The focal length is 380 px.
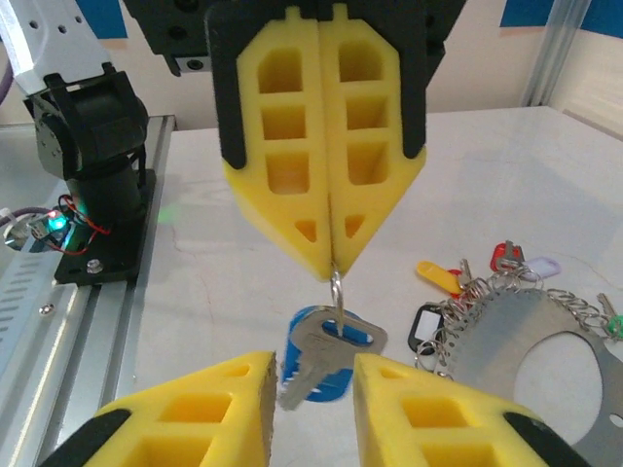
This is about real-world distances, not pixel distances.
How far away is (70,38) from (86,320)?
0.23 m

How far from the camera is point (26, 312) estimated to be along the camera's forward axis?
311 mm

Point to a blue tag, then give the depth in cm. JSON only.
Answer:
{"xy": [334, 385], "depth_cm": 12.9}

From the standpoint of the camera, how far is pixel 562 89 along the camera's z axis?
747mm

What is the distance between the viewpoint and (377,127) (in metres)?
0.10

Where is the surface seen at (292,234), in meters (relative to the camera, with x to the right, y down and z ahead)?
(-0.004, 0.000, 0.094)

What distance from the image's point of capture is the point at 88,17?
556 mm

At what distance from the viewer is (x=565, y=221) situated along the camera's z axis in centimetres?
42.4

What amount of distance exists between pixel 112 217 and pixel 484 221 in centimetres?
39.1

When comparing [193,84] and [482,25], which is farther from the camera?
[482,25]

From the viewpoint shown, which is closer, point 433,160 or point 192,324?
point 192,324

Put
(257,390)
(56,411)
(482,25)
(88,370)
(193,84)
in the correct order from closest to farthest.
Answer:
(257,390)
(56,411)
(88,370)
(193,84)
(482,25)

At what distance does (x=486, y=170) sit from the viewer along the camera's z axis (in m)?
0.52

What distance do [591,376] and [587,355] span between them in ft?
0.06

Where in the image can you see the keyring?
(531, 341)

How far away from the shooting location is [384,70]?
0.09m

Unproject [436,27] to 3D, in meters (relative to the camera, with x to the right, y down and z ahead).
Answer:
(0.043, -0.069, 0.128)

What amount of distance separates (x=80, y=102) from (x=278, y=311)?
23.4 cm

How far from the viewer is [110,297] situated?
328mm
